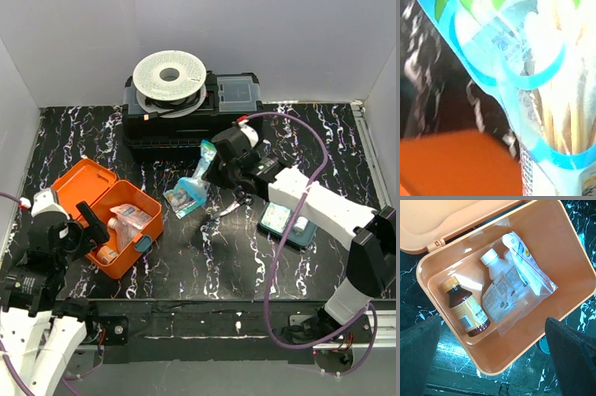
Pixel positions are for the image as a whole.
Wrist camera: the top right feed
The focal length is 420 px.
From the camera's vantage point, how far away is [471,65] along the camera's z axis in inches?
4.77

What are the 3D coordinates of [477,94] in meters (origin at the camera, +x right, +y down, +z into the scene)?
(-0.018, -0.003, 0.418)

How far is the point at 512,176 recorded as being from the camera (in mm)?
358

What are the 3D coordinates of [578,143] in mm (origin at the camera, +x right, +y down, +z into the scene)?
(22, 12, 111)

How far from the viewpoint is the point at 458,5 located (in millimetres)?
118

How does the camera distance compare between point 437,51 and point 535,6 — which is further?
point 437,51

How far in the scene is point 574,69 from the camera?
110 mm

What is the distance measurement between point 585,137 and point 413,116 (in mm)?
400

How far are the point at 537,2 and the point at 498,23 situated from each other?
0.01 meters

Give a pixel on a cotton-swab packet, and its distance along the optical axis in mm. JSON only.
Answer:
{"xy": [579, 60], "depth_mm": 109}

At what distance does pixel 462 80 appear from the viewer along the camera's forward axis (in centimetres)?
43.1

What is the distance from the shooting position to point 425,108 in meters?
0.48

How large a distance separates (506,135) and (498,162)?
3.5cm

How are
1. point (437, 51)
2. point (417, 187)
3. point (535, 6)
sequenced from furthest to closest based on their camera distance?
point (437, 51)
point (417, 187)
point (535, 6)

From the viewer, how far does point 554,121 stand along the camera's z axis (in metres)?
0.11

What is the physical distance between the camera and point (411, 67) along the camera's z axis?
0.49 meters

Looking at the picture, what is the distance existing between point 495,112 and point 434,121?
0.09 meters
